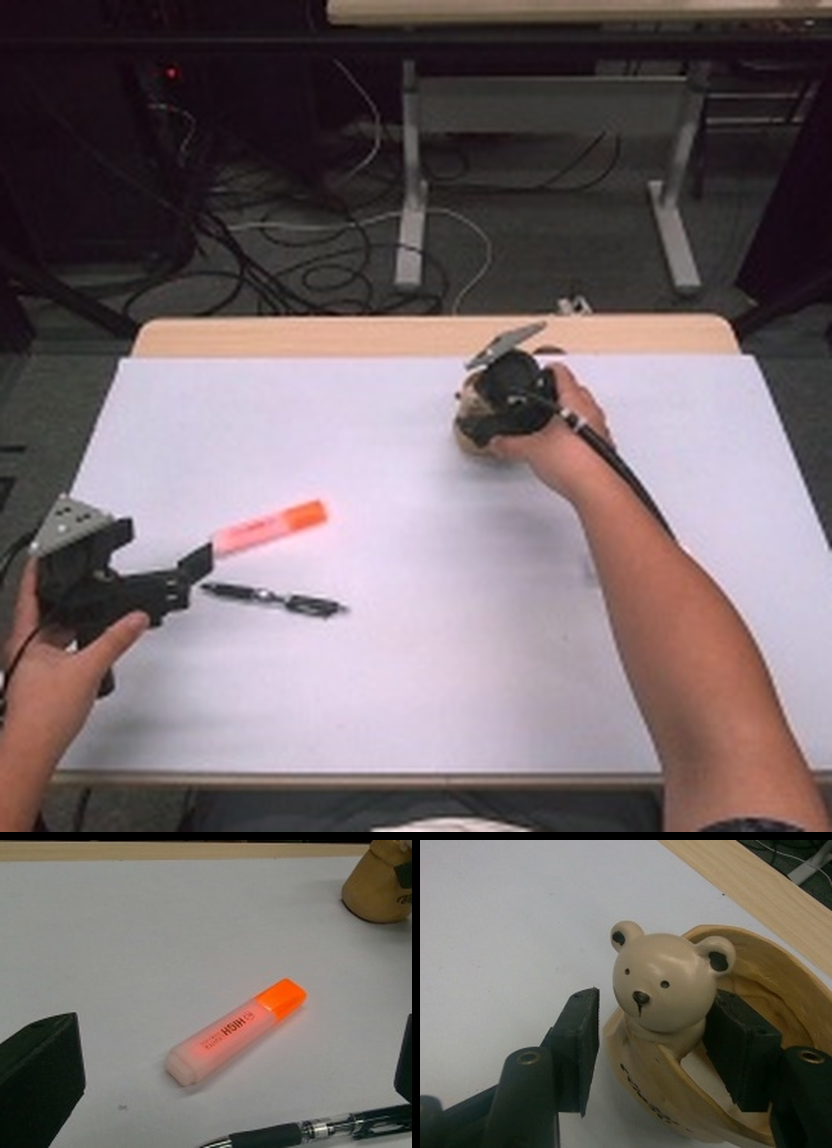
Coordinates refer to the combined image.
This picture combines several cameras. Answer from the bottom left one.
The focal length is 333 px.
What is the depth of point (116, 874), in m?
0.34
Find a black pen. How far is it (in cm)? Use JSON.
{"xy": [310, 1130], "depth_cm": 17.9}
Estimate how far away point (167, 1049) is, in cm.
20.8
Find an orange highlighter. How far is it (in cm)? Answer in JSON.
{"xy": [238, 1031], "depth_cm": 20.7}
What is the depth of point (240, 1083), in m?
0.20
